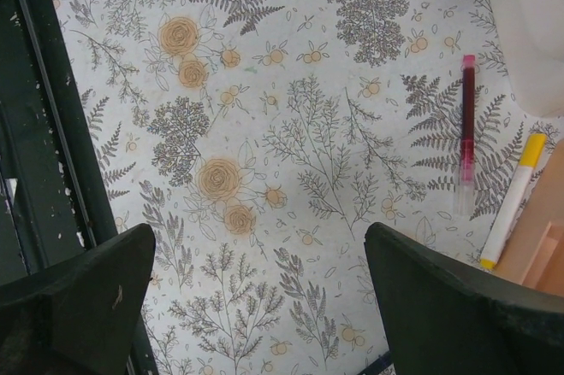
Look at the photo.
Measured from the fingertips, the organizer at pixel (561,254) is 26.8 cm away.
